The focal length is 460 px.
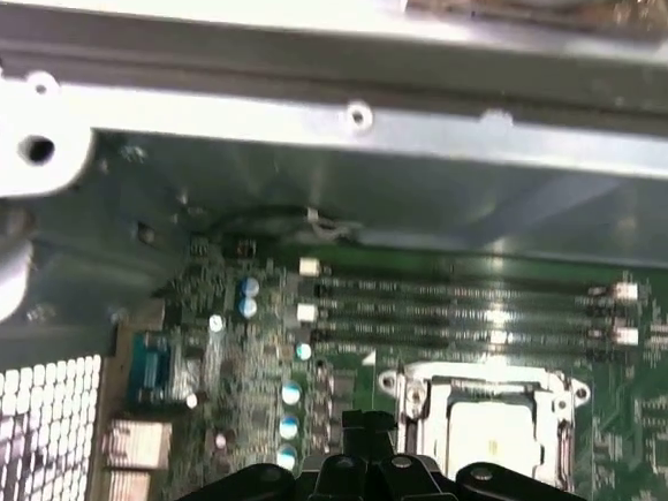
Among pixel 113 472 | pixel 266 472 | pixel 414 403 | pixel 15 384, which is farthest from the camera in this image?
pixel 414 403

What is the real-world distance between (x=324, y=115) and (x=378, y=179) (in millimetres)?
64

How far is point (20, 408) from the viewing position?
12.6 centimetres

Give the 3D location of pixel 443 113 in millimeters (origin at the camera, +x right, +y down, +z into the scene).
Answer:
(18, -22, 75)

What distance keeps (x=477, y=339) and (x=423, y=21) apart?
185 mm

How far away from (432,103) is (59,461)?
0.525 ft

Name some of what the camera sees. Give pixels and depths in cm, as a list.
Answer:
- silver cpu cover (415, 393): 21.0 cm

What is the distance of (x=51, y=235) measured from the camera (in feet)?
0.289

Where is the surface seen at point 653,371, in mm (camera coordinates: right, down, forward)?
(158, 60, 221)

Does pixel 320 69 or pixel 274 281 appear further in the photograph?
pixel 274 281

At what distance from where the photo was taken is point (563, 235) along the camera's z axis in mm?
175

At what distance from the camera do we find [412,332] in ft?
0.713

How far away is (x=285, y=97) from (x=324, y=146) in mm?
10

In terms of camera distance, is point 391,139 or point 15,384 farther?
point 15,384

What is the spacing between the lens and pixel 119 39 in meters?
0.073

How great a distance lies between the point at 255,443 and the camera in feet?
0.681

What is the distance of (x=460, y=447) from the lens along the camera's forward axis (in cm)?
20.5

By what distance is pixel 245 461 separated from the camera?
20.6 cm
